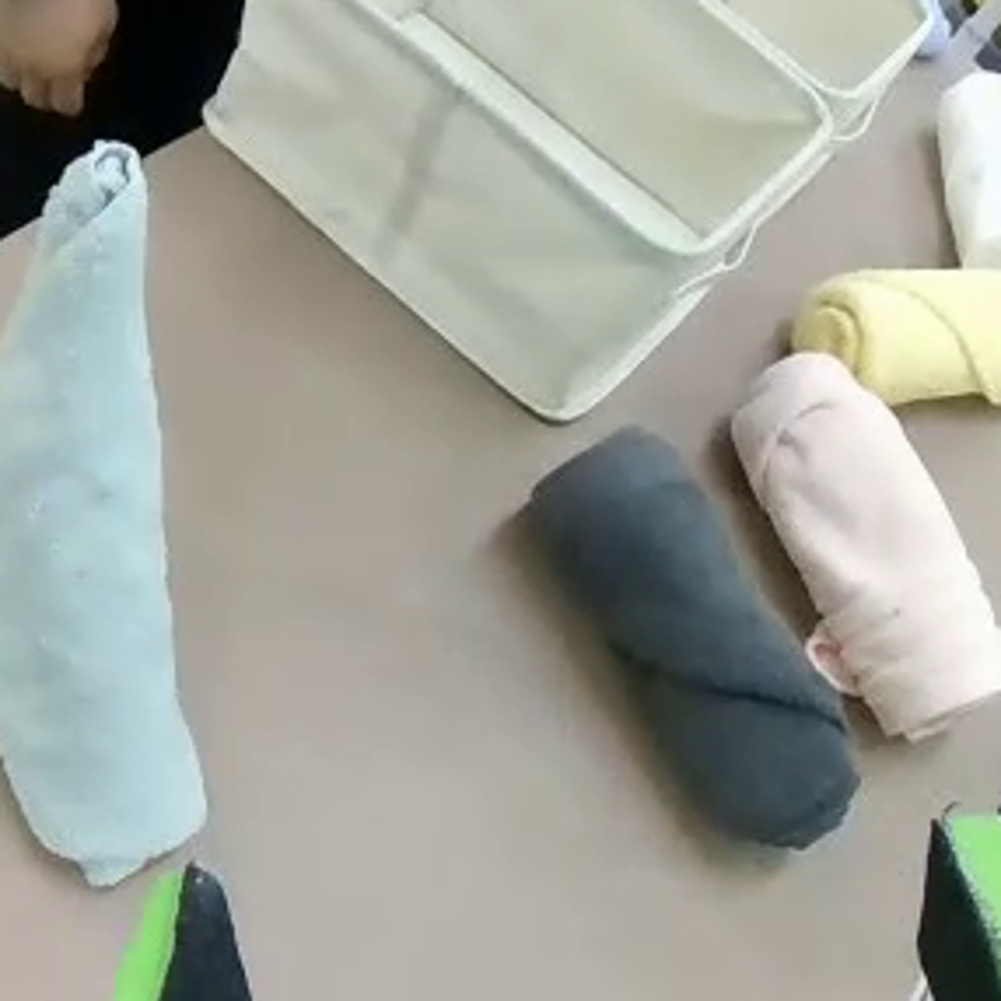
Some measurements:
The dark grey terry roll @ (743, 715) length (mm)? About 207 millimetres.
Tell me the distance between the dark grey terry roll @ (743, 715) and the pale teal terry towel cone @ (57, 446). (in mm) About 316 millimetres.
Can you tell me which is farther away, the dark grey terry roll @ (743, 715) or the pale teal terry towel cone @ (57, 446)? The dark grey terry roll.
The dark grey terry roll @ (743, 715): how wide (mm)? About 72 millimetres.
